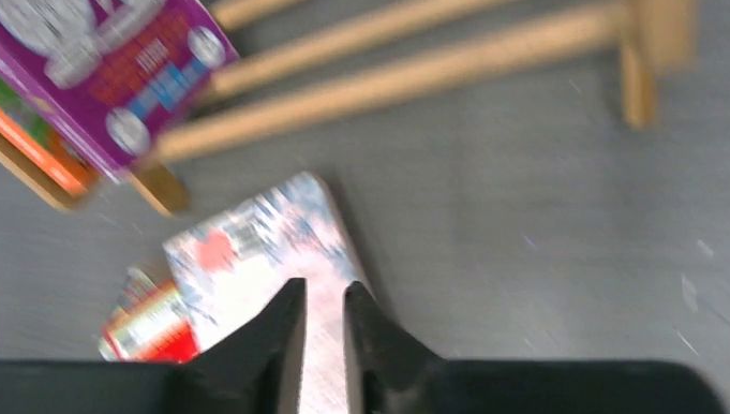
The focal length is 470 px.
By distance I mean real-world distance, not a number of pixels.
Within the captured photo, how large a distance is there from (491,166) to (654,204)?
8.8 centimetres

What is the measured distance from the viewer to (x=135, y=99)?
0.274 m

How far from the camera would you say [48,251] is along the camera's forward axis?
0.490m

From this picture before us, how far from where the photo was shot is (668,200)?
0.255 m

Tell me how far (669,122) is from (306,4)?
0.802 ft

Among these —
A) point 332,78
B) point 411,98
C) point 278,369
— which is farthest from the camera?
point 332,78

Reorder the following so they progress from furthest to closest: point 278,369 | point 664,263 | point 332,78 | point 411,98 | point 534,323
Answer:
point 332,78 → point 411,98 → point 534,323 → point 664,263 → point 278,369

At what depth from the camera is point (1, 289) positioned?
0.535 meters

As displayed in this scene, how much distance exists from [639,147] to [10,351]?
680mm

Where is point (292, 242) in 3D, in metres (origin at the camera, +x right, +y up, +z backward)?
(-0.050, -0.025, -0.313)

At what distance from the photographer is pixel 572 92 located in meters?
0.273

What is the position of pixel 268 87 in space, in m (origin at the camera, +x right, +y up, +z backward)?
(-0.075, 0.092, -0.358)

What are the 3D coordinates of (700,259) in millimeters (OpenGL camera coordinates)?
(173, -27, -249)

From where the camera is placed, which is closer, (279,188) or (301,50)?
(301,50)

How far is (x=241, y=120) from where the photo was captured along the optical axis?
0.868 feet

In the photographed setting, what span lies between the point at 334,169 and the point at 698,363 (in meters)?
0.241

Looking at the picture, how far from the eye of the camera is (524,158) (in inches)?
11.19

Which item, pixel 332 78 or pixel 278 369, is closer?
pixel 278 369

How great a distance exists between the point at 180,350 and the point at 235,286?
76mm

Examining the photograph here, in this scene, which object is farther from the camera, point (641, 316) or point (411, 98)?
point (411, 98)

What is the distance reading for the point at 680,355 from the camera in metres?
0.253

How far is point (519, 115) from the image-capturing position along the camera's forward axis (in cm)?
28.5

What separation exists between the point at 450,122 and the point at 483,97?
25 millimetres
